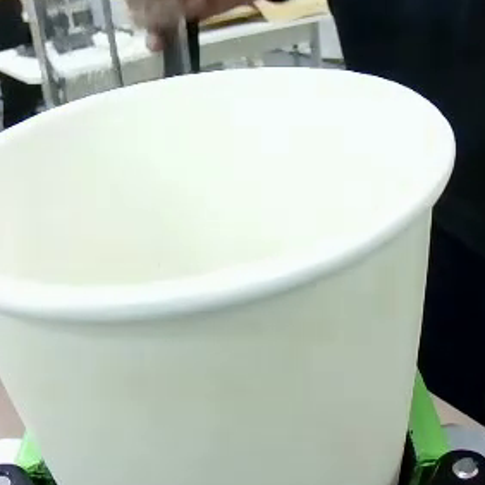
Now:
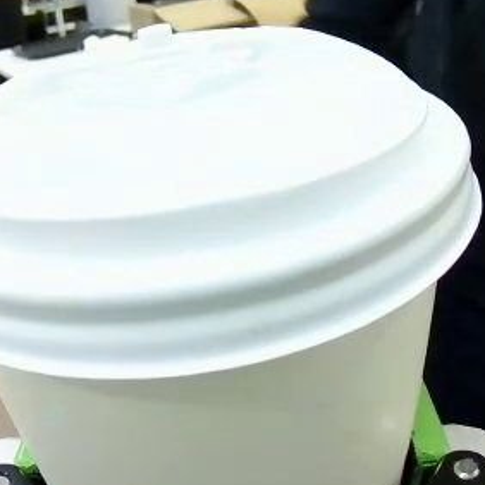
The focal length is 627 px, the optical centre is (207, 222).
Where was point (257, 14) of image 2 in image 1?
[263, 10]
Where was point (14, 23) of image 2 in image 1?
[15, 29]
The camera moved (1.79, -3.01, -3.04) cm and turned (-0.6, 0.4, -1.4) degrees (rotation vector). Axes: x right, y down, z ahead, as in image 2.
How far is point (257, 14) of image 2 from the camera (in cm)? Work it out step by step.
In image 1: (263, 10)
Lens distortion: too large to triangulate
Estimated depth ≈ 174.1 cm
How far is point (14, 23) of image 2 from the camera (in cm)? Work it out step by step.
In image 1: (15, 29)
Lens distortion: too large to triangulate
Estimated depth ≈ 398.9 cm
